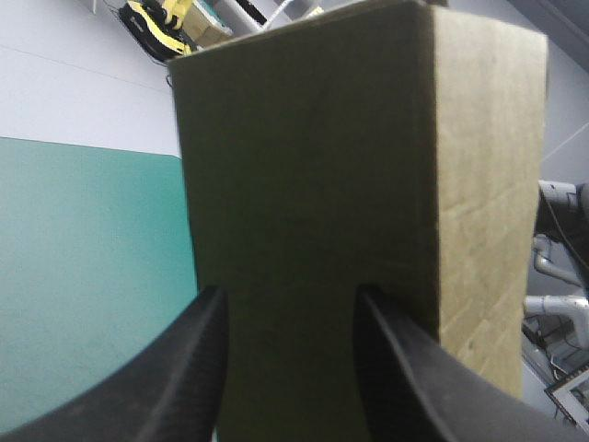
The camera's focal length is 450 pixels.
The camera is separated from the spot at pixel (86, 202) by 63.4 centimeters.
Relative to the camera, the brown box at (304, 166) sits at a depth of 11.7 centimeters.
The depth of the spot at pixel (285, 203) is 12.3 centimeters.
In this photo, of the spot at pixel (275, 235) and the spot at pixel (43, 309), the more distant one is the spot at pixel (43, 309).
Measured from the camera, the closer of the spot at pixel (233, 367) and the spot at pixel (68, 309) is the spot at pixel (233, 367).
